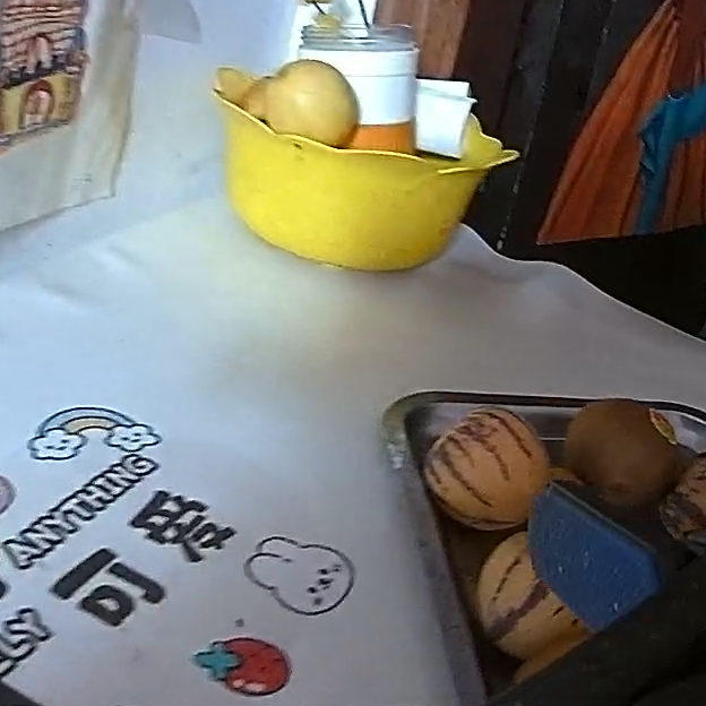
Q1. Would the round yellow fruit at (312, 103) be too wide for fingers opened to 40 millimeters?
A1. yes

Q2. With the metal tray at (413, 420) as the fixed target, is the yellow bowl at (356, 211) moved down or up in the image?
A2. down

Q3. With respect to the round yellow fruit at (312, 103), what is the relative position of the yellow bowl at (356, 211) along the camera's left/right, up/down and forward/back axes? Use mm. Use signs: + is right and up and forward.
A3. 29, -61, 34

